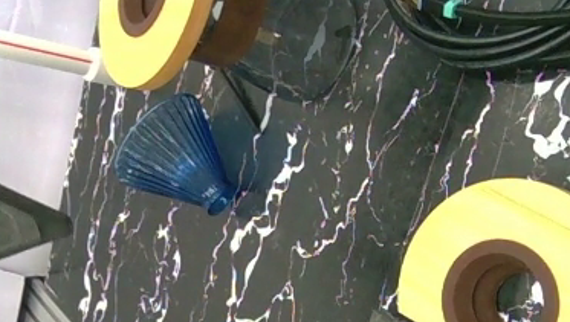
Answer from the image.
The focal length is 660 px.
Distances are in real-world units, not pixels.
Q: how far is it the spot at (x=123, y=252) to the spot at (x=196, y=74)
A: Approximately 20.2 centimeters
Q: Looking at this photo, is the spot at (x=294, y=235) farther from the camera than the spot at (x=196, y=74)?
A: No
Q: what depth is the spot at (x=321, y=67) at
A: Approximately 45.6 centimeters
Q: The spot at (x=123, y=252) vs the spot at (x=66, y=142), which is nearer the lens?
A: The spot at (x=123, y=252)
